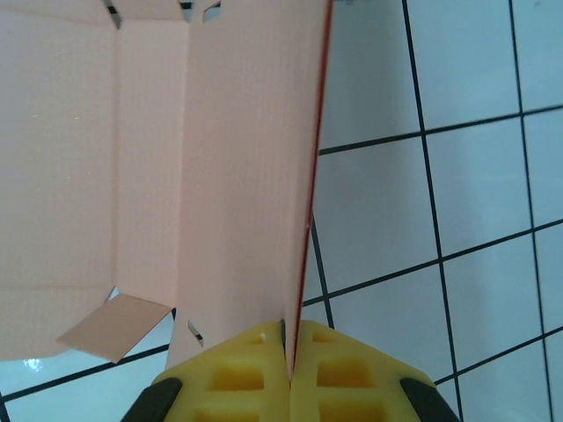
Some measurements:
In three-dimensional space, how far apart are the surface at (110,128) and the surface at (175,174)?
~4.2 centimetres
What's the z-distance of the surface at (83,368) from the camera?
~20.2 centimetres
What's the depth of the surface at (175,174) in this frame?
~18.6 centimetres
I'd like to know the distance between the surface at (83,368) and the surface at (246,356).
~18.1 centimetres
